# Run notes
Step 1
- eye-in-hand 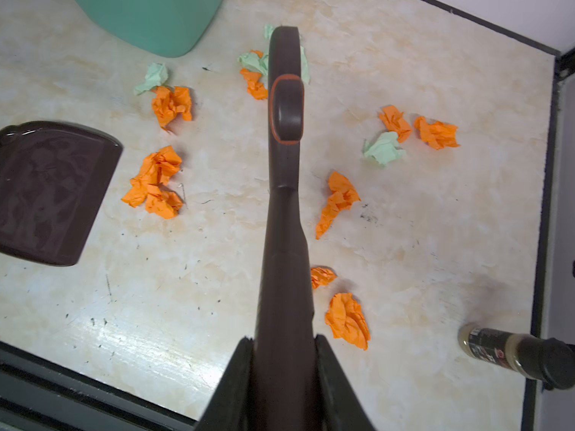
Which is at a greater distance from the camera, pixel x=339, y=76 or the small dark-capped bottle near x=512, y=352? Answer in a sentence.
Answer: In terms of distance to the camera, between pixel x=339, y=76 and the small dark-capped bottle near x=512, y=352 the larger belongs to pixel x=339, y=76.
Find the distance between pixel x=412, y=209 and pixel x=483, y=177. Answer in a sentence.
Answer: The estimated distance from pixel x=483, y=177 to pixel x=412, y=209 is 13.4 cm.
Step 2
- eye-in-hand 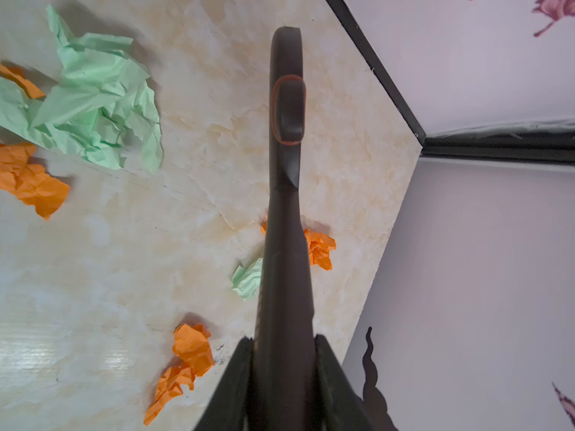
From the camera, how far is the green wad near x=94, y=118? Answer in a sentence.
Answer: The green wad near x=94, y=118 has a depth from the camera of 17.0 cm.
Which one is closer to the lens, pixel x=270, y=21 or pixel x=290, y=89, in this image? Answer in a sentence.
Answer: Comparing pixel x=270, y=21 with pixel x=290, y=89, the nearer to the camera is pixel x=290, y=89.
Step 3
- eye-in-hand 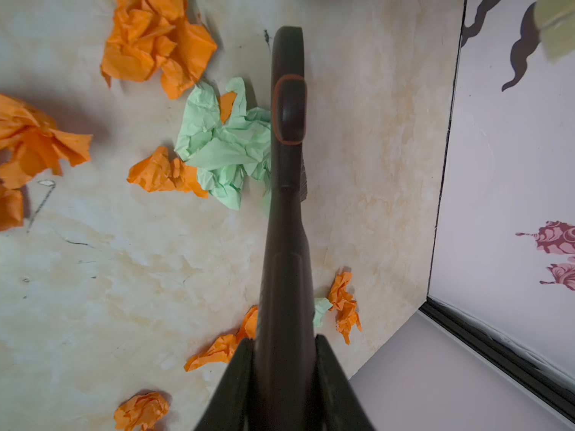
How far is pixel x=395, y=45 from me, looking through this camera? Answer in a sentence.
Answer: The estimated depth of pixel x=395, y=45 from the camera is 27.6 cm.
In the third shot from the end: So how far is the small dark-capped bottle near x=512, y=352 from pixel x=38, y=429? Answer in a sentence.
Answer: The estimated distance from pixel x=38, y=429 to the small dark-capped bottle near x=512, y=352 is 51.6 cm.
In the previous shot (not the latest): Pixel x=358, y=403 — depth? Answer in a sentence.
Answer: The picture puts pixel x=358, y=403 at a depth of 6.6 cm.
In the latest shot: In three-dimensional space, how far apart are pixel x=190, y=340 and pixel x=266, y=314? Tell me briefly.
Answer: Straight-line distance, pixel x=190, y=340 to pixel x=266, y=314: 21.7 cm.
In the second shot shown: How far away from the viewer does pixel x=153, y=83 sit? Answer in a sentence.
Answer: The depth of pixel x=153, y=83 is 20.3 cm.
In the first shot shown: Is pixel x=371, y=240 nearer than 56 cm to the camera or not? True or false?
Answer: True.
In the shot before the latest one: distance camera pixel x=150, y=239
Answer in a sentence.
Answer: The camera is separated from pixel x=150, y=239 by 22.7 cm.
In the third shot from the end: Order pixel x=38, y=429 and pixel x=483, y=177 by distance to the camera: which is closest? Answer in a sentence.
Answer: Between pixel x=38, y=429 and pixel x=483, y=177, the one closer to the camera is pixel x=38, y=429.
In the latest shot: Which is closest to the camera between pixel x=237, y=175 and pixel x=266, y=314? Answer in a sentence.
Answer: Between pixel x=266, y=314 and pixel x=237, y=175, the nearer to the camera turns out to be pixel x=266, y=314.
